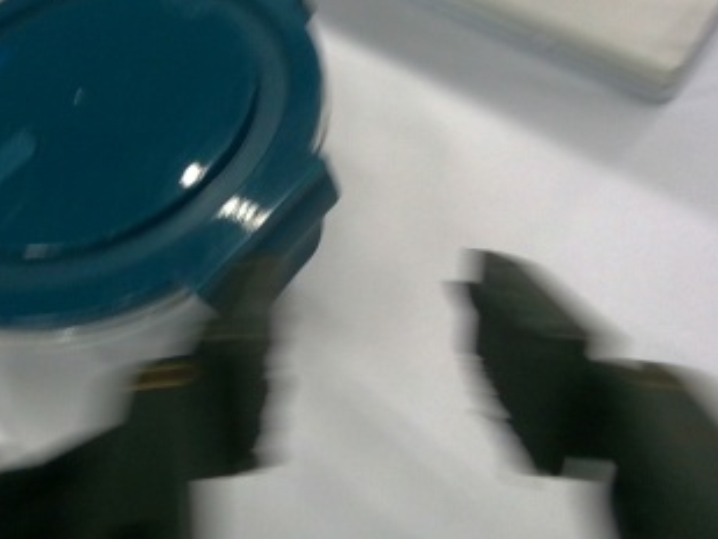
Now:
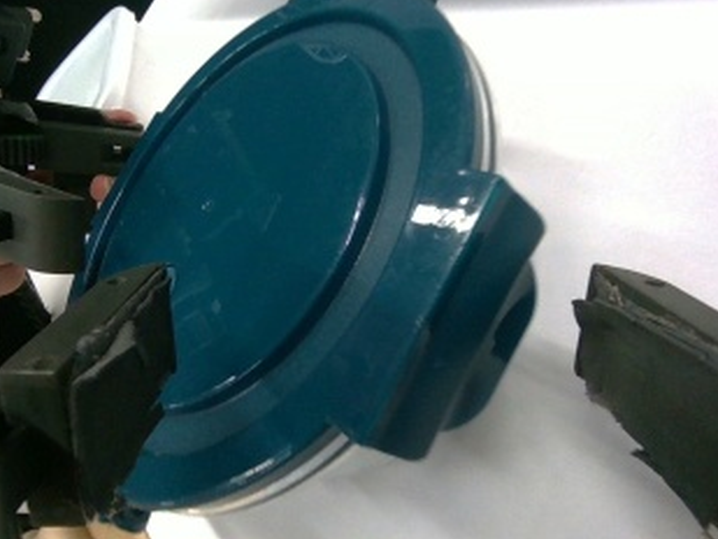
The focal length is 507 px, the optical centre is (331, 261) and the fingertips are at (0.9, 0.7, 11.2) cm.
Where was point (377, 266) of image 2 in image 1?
[225, 192]
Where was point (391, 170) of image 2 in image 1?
[254, 126]
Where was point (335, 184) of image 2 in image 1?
[211, 119]
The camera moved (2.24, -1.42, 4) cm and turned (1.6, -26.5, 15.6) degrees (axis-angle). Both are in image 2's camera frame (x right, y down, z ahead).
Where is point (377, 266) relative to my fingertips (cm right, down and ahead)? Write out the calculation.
Match in image 1: (225, 192)
Lens distortion: small
Without the rotation = (225, 192) rotated by (-1.6, 26.5, -15.6) degrees = (448, 205)
Disparity in x = 448 − 377 = 71 px
Pixels from centre = 448 − 331 = 117 px
Depth = (focal length × move right − pixels from centre × move ahead) ÷ disparity = (507 × 2.24 − 117 × 4) ÷ 71 = (1135.68 − 468) ÷ 71 = 667.68 ÷ 71 = 9.4 cm
Right of the camera = (x − centre x) × depth ÷ focal length = (377 − 331) × 9.4 ÷ 507 = 0.9 cm
Down from the camera = (y − centre y) × depth ÷ focal length = (266 − 261) × 9.4 ÷ 507 = 0.1 cm
Offset = (right, down, depth) − fingertips = (0.9, 0.1, 9.4) − (0.9, 0.7, 11.2) = (0.0, -0.6, -1.8) cm
Would the fingertips close on that exact spot? maybe
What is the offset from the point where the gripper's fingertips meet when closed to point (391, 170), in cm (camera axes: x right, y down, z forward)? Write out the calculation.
Match in image 1: (254, 126)
Lens distortion: small
Without the rotation = (254, 126) rotated by (-1.6, 26.5, -15.6) degrees = (458, 132)
Disparity in x = 458 − 391 = 67 px
Pixels from centre = 458 − 331 = 127 px
Depth = (focal length × move right − pixels from centre × move ahead) ÷ disparity = (507 × 2.24 − 127 × 4) ÷ 67 = (1135.68 − 508) ÷ 67 = 627.68 ÷ 67 = 9.4 cm
Right of the camera = (x − centre x) × depth ÷ focal length = (391 − 331) × 9.4 ÷ 507 = 1.1 cm
Down from the camera = (y − centre y) × depth ÷ focal length = (170 − 261) × 9.4 ÷ 507 = -1.7 cm
Offset = (right, down, depth) − fingertips = (1.1, -1.7, 9.4) − (0.9, 0.7, 11.2) = (0.2, -2.4, -1.8) cm
Would the fingertips close on that exact spot? no
